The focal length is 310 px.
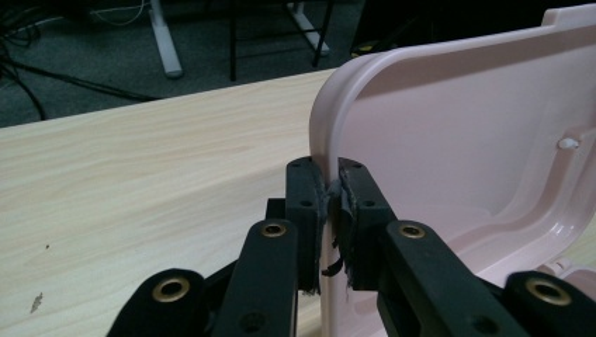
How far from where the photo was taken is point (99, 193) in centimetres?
32.7

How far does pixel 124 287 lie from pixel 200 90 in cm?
115.7

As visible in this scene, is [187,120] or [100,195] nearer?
[100,195]

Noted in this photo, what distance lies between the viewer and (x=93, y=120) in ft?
1.246

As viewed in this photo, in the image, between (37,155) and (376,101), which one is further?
(37,155)

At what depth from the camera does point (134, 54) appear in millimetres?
1374

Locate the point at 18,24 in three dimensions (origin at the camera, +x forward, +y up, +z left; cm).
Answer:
(132.7, 63.0, 121.8)

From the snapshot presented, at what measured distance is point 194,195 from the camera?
0.342m

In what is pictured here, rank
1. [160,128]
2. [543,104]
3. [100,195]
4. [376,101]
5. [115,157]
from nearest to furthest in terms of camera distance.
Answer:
[376,101] < [543,104] < [100,195] < [115,157] < [160,128]

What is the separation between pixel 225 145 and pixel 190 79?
3.568 feet

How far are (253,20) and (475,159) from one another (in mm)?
1726

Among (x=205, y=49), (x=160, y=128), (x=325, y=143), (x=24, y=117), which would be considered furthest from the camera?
(x=205, y=49)

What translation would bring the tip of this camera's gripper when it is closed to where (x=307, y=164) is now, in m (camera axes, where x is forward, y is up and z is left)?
(-0.005, 0.009, 0.006)

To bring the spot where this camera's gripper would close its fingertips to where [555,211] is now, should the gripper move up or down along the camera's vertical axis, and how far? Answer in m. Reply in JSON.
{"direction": "down", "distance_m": 0.028}

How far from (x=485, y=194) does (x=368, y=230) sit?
177 mm

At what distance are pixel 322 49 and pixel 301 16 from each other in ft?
1.020

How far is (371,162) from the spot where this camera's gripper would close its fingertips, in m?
0.048

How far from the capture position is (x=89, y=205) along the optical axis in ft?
1.041

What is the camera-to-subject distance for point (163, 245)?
0.306 meters

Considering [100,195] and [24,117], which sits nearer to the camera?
[100,195]

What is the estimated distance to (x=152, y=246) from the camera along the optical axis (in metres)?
0.303

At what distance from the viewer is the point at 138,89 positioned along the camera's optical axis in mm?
1262

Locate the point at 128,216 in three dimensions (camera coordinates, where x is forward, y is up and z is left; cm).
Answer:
(31.6, -5.0, 17.6)

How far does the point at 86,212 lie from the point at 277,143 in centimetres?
22.6

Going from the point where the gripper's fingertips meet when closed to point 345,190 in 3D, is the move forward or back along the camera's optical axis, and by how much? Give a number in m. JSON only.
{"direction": "back", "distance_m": 0.020}

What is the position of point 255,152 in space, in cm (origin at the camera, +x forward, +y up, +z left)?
(39.0, 2.1, 5.5)

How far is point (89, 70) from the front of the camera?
127.5 cm
